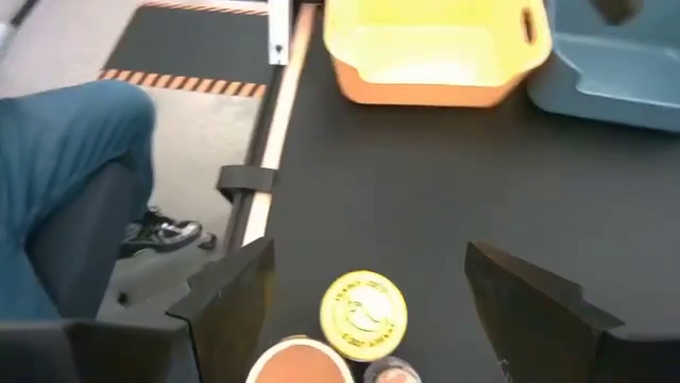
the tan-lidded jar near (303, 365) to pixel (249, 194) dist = 8 inches
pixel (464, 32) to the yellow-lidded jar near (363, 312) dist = 14 inches
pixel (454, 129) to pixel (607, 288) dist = 8 inches
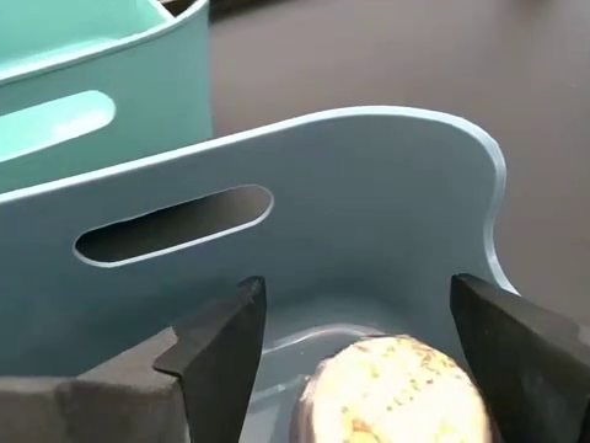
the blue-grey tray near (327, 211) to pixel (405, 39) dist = 8 inches
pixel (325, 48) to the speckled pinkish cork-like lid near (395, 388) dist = 9 inches
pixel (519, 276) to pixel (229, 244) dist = 4 inches
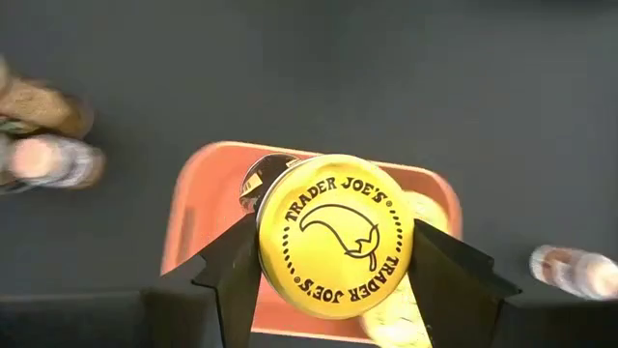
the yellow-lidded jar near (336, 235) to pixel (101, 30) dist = 13 inches
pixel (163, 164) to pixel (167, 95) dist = 3 inches
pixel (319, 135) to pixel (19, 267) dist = 12 inches
